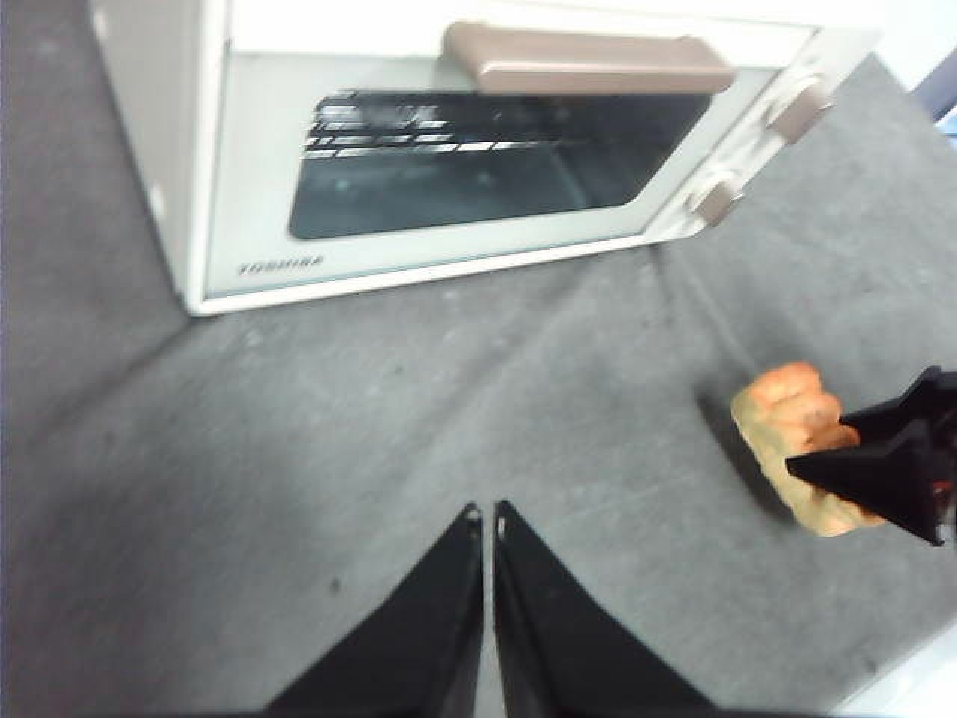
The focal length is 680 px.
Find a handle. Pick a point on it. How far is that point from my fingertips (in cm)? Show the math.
Where the fingertips would meet: at (489, 497), depth ~ 13.3 cm
Handle: at (506, 60), depth ~ 23.7 cm
Forward = object depth - fingertip depth = 23.7 - 13.3 = 10.4 cm
Right of the fingertips ~ 0.6 cm
Down from the fingertips ~ -13.1 cm
Total distance = sqrt(forward**2 + right**2 + down**2) = sqrt(10.4**2 + 0.6**2 + (-13.1)**2) = 16.7 cm
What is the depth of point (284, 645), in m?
0.30
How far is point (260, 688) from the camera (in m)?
0.28
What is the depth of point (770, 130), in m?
0.43
